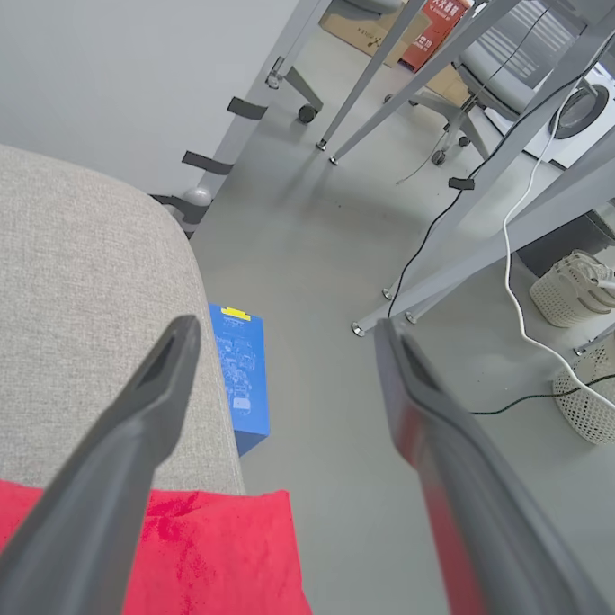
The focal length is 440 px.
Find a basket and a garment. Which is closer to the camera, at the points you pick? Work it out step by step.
Basket: pixel (571, 301), depth ~ 176.8 cm
Garment: pixel (215, 562), depth ~ 22.8 cm
Compare the depths: 22.8 < 176.8
Closer: garment
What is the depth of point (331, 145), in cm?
175.4
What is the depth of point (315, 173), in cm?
156.5
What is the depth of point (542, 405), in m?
1.42
